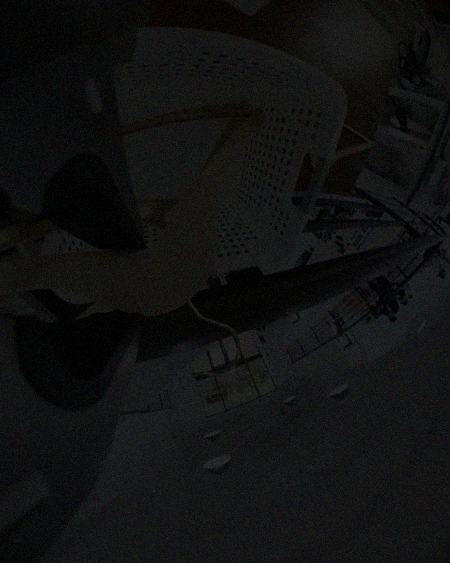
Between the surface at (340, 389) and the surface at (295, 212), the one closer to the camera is the surface at (295, 212).
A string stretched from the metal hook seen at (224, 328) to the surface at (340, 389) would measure 448 centimeters.
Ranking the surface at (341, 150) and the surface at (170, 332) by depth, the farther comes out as the surface at (341, 150).
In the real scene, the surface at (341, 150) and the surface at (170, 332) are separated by 63 centimeters, point to point.
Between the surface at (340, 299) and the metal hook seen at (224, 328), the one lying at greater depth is the surface at (340, 299).
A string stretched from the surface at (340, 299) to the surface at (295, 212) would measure 564 centimeters.
